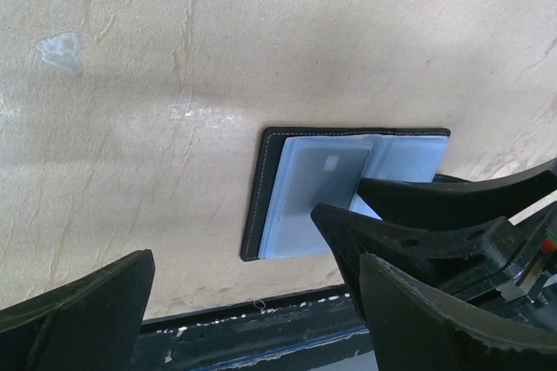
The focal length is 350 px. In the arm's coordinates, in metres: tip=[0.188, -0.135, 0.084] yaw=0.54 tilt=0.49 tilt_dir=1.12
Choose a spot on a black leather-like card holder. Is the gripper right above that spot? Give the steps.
Black leather-like card holder: pixel (258, 206)
Going straight down, the gripper lands at: (204, 174)
Error right in the picture ≈ 0.032 m
Error up in the picture ≈ -0.028 m
Picture right, in the arm's axes = (cos(yaw), sin(yaw)) = (cos(0.54), sin(0.54)) = (0.858, 0.514)
Picture up, in the arm's axes = (-sin(yaw), cos(yaw)) = (-0.514, 0.858)
Move = error right · picture right + error up · picture up = 0.032 · (0.858, 0.514) + (-0.028) · (-0.514, 0.858) = (0.042, -0.008) m
New position = tip + move = (0.188, -0.135) + (0.042, -0.008) = (0.230, -0.143) m
Distance to move = √(0.042² + (-0.008)²) = 0.043 m
Lined up (within 0.02 m)? 0.043 ≥ 0.02, so no
